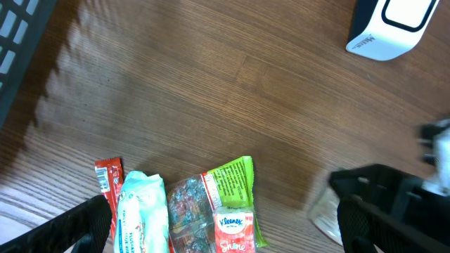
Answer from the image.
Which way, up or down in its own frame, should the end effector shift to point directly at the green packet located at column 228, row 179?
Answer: down
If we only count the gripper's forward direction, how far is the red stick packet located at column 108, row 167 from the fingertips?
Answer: around 18.3 centimetres
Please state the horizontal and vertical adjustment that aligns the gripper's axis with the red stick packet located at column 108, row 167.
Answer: 16.0 centimetres to the left / 11.5 centimetres down
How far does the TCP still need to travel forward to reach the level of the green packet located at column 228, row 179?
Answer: around 18.0 centimetres
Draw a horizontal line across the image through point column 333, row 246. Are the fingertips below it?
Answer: no
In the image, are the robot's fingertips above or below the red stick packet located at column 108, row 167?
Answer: below
